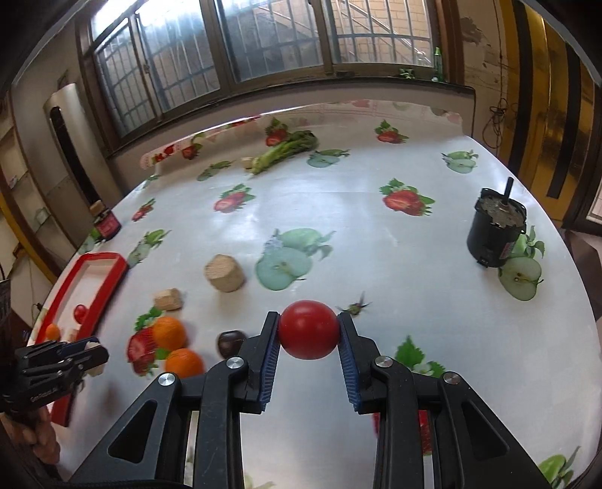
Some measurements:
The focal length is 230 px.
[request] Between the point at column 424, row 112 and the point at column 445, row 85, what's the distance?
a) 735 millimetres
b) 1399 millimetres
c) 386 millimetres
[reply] a) 735 millimetres
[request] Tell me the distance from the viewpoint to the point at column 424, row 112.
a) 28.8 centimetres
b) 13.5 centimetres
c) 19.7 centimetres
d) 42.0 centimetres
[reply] d) 42.0 centimetres
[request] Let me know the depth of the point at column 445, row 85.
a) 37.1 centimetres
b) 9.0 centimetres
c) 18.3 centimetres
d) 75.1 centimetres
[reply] d) 75.1 centimetres
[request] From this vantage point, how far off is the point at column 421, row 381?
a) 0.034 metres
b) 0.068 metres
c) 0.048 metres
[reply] b) 0.068 metres
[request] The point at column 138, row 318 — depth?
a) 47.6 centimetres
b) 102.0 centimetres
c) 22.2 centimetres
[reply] c) 22.2 centimetres
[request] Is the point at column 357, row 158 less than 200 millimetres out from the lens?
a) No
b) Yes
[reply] a) No
